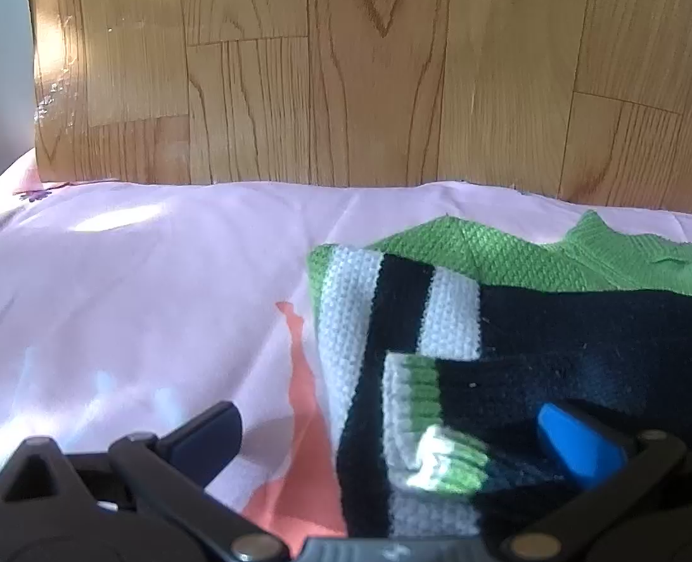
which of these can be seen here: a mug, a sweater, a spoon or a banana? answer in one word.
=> sweater
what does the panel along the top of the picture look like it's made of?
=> it looks like it's made of wood, or something with a wood-grain finish.
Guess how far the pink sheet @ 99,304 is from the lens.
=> 207 millimetres
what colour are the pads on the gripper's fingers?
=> the pads on the gripper's fingers are blue.
